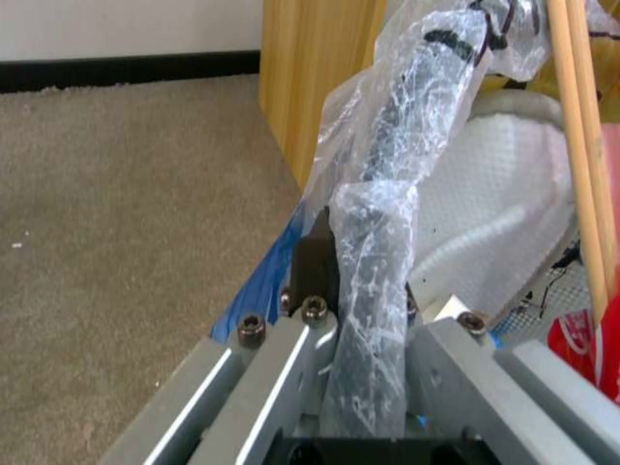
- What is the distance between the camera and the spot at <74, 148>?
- Along the camera's viewing axis, the spot at <74, 148> is 62.3 cm out.
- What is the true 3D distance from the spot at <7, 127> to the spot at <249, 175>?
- From the spot at <7, 127> to the spot at <249, 175> it is 49.3 cm.
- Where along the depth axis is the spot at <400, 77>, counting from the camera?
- The distance between the lens and the spot at <400, 77> is 11.4 cm.
